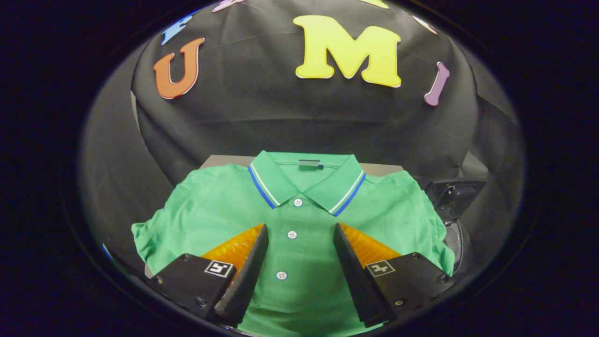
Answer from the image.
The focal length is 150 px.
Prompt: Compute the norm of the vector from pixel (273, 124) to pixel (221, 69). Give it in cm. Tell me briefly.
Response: The distance separating pixel (273, 124) and pixel (221, 69) is roughly 31.8cm.

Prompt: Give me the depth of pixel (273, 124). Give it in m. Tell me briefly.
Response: Pixel (273, 124) has a depth from the camera of 0.514m.

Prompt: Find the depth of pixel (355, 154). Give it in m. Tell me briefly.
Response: Relative to the camera, pixel (355, 154) sits at a depth of 0.622m.

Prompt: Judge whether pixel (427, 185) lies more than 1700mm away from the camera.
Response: No

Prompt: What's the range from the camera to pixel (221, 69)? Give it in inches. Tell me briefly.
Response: From where the picture was taken, pixel (221, 69) is about 13.1in away.

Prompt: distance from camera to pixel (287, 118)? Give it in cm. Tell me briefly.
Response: Measured from the camera, pixel (287, 118) is 49.6cm away.

